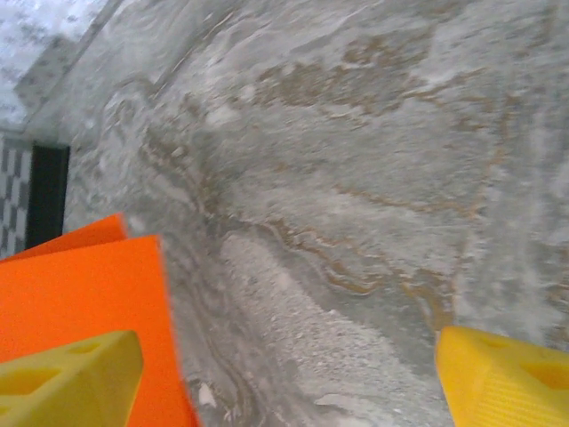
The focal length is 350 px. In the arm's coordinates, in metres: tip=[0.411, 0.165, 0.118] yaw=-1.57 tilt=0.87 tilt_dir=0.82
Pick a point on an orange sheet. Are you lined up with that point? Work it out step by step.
Orange sheet: pixel (64, 297)
Where the gripper would land, going straight down: (423, 300)
Offset right in the picture ≈ -0.127 m
Offset up in the picture ≈ 0.006 m
Picture right, in the arm's axes = (cos(yaw), sin(yaw)) = (cos(-1.57), sin(-1.57)) = (0.001, -1.000)
Picture up, in the arm's axes = (-sin(yaw), cos(yaw)) = (1.000, 0.001)
Move = offset right * picture right + offset up * picture up = -0.127 * (0.001, -1.000) + 0.006 * (1.000, 0.001) = (0.006, 0.127) m
New position = tip + move = (0.411, 0.165) + (0.006, 0.127) = (0.417, 0.292) m
Length of the move = sqrt(0.006^2 + 0.127^2) = 0.127 m
Lined up (within 0.02 m)? 0.127 >= 0.02, so no
